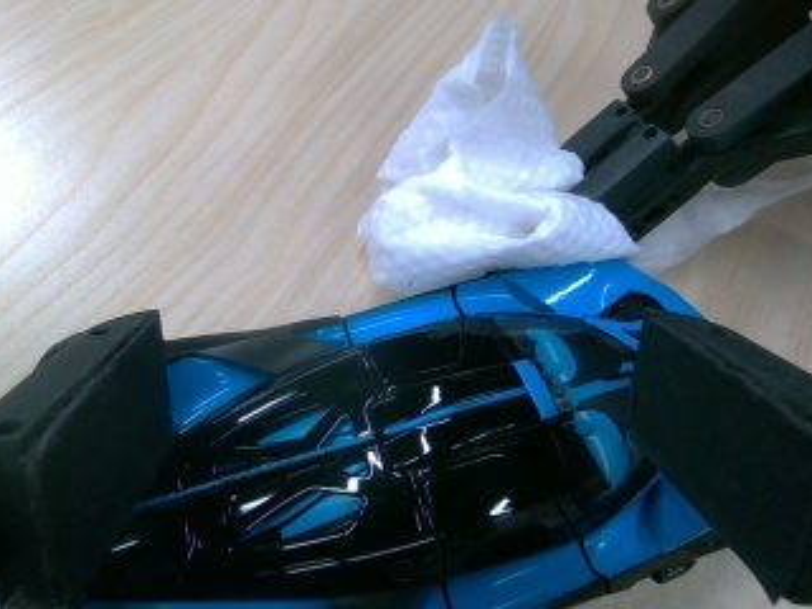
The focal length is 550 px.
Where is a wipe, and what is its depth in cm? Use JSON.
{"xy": [473, 214], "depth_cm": 11.6}
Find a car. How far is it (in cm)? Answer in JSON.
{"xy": [407, 465], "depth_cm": 8.8}
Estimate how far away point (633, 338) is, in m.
0.100
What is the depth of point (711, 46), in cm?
12.8
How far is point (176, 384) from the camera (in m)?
0.093
